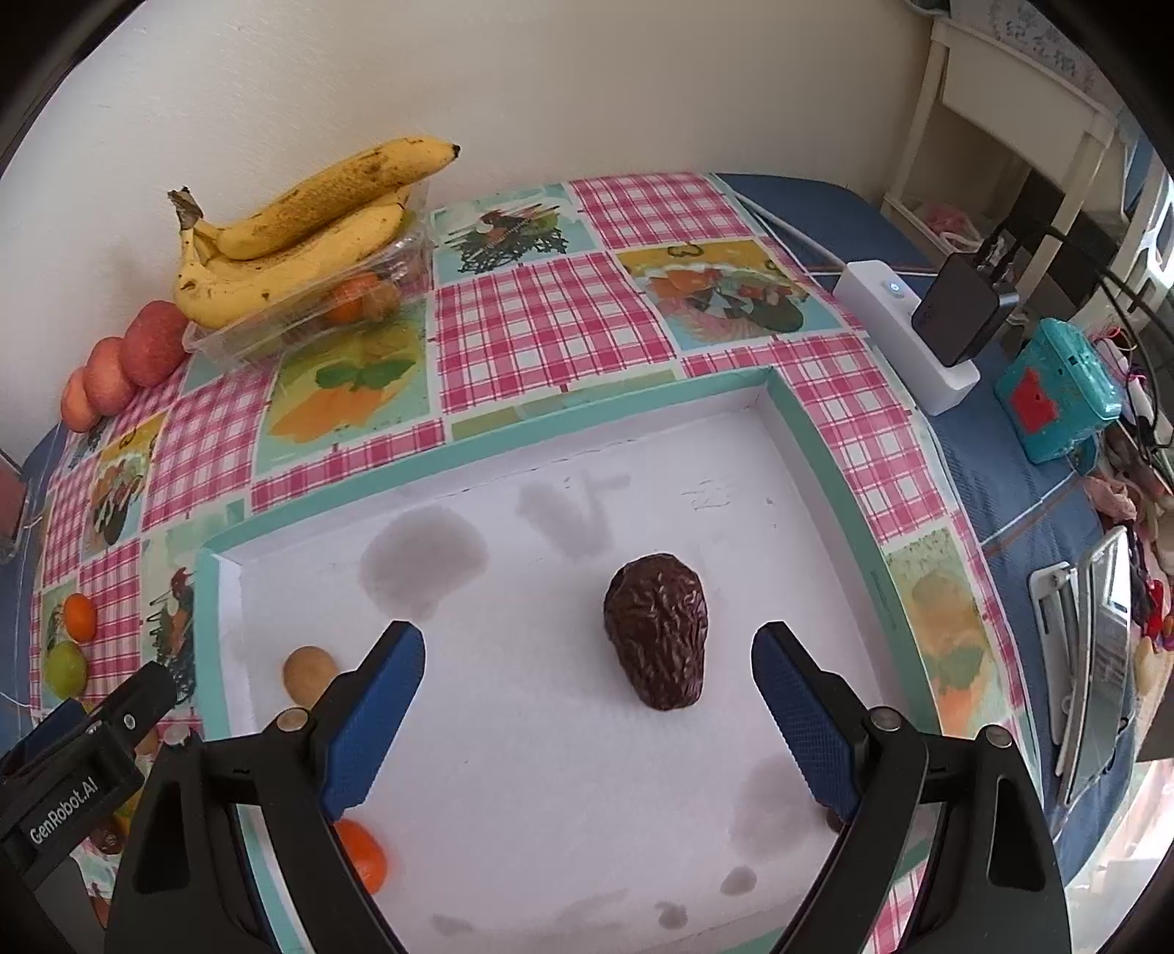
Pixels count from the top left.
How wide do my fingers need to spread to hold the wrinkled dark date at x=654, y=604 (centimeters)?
3.4 cm
